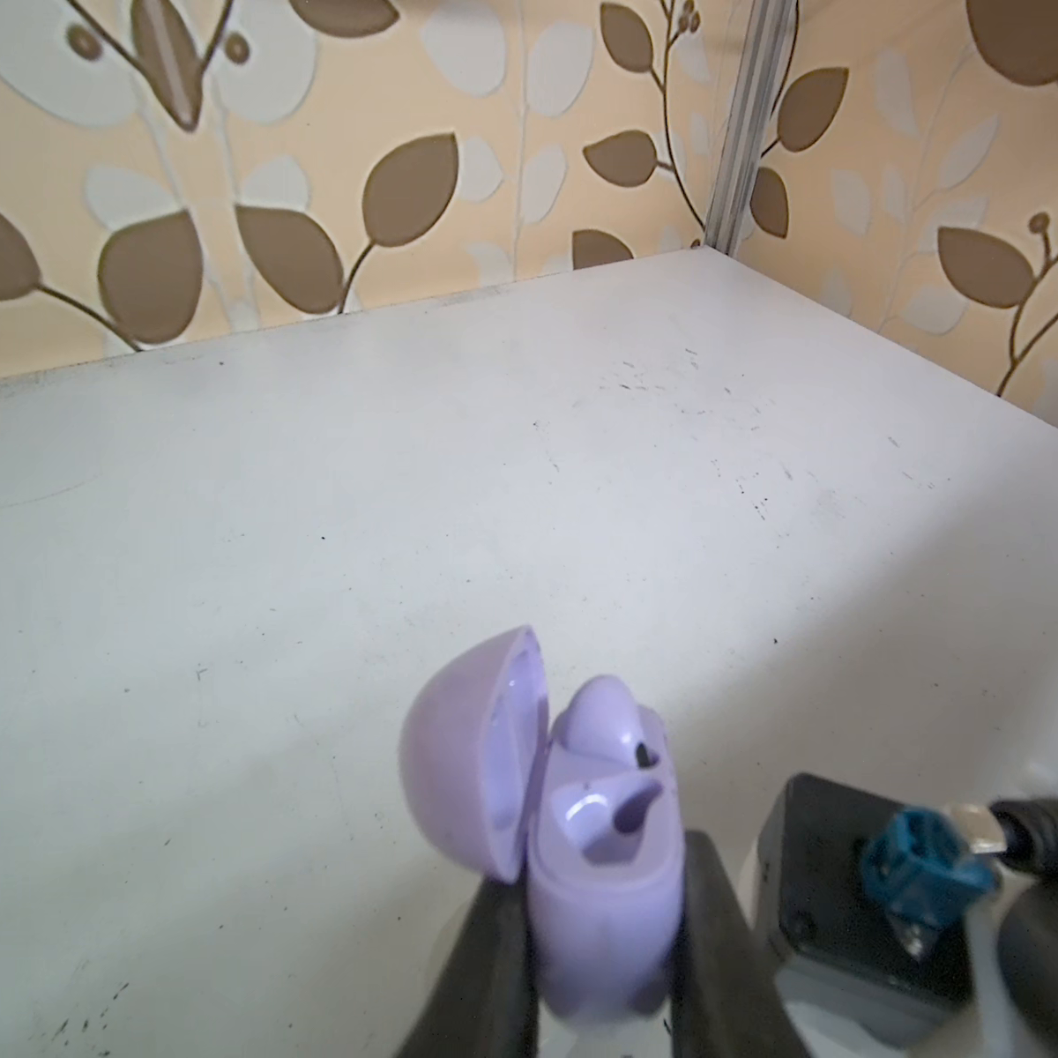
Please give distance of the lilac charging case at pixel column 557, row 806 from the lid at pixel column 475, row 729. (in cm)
~1.5 cm
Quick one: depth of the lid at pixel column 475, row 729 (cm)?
~8.1 cm
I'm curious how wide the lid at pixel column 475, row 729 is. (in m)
~0.021 m
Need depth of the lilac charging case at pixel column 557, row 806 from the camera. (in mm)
~81 mm
